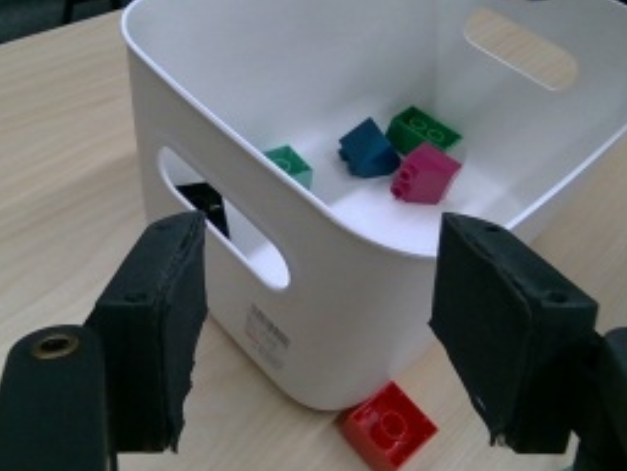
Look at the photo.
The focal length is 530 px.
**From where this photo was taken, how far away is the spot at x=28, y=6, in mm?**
approx. 1584 mm

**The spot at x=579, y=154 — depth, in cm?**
approx. 34.6 cm

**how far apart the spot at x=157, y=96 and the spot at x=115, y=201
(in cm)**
approx. 15.4 cm

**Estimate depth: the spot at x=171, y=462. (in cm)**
approx. 24.6 cm

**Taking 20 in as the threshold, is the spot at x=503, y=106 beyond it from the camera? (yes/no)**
no

